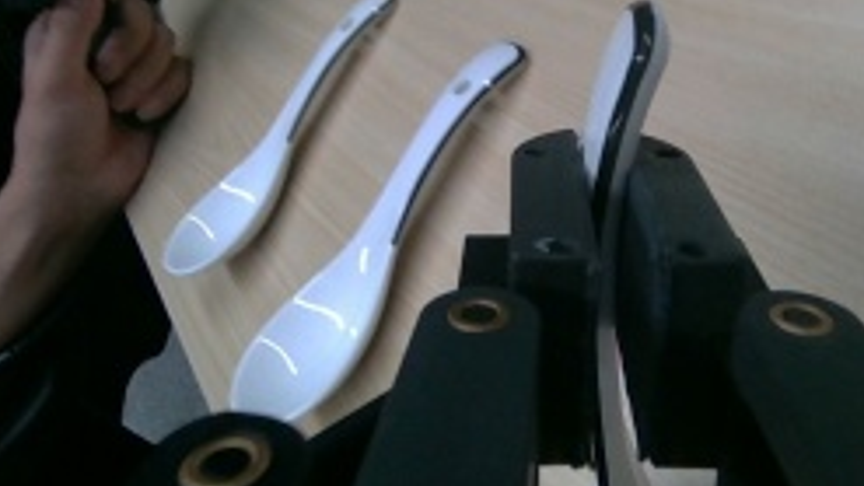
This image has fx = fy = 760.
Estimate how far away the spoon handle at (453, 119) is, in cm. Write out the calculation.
Actual size: about 7.2 cm
Edges: (370, 240), (507, 42)
Size in the image = sqrt((507 - 370)^2 + (240 - 42)^2) = 241 px
Depth = focal length * actual size / size in the image = 760 * 7.2 / 241 = 22.7 cm
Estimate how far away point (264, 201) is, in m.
0.284
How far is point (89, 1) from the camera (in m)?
0.347
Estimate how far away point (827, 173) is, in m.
0.150
